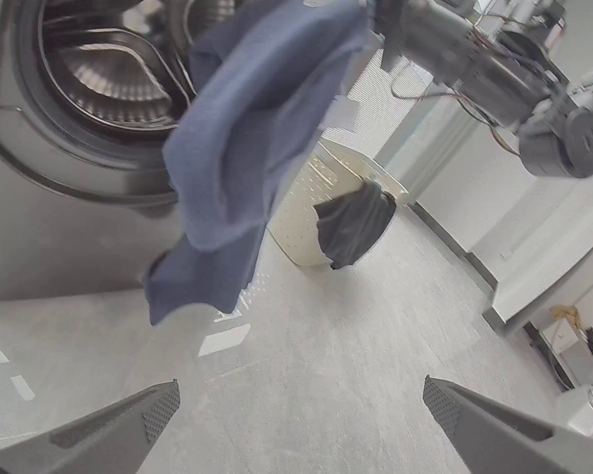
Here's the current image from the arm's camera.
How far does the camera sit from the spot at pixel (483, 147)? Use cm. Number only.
186.4

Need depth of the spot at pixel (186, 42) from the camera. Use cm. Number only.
44.7

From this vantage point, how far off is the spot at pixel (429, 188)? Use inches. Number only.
89.4

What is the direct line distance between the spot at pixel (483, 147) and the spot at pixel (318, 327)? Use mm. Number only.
2180

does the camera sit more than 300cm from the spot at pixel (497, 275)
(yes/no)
no

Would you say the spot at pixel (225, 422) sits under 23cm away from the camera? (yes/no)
no

